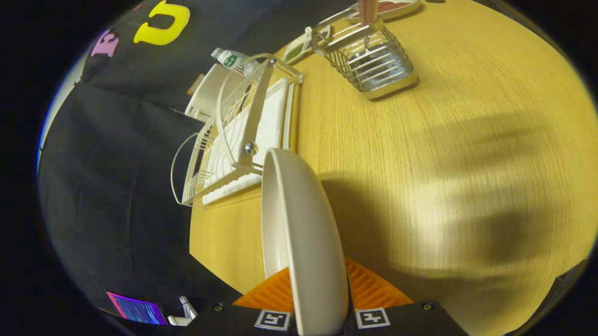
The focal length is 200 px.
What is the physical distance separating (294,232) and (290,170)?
0.136 ft

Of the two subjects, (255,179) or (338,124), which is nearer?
(338,124)

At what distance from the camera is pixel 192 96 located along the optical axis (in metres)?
0.46

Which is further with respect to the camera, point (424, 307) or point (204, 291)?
point (204, 291)

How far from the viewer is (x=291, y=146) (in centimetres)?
27.3

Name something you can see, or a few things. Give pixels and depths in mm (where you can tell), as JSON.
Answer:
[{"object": "small bottle", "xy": [232, 60], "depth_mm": 423}, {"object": "lit screen", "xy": [138, 310]}, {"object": "wooden table", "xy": [475, 158], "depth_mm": 100}, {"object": "white plate", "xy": [302, 236], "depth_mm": 78}, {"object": "shallow dish", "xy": [394, 5]}, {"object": "white dish rack", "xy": [236, 134], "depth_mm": 451}]

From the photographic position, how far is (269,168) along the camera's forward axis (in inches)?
7.41

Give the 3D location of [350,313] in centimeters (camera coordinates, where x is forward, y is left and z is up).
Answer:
(6.3, -2.1, -7.7)

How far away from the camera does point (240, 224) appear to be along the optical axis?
0.33m

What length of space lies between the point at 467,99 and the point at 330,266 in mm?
185

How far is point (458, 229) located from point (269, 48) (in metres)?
0.83

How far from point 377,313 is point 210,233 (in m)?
0.49

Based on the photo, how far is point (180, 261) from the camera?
0.77m

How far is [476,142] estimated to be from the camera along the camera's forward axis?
0.335 ft

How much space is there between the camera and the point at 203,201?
0.51 metres

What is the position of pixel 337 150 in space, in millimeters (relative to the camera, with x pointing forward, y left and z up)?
(213, -42, 23)

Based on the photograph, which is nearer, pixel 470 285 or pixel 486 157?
pixel 470 285

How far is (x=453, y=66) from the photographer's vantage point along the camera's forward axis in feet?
0.42
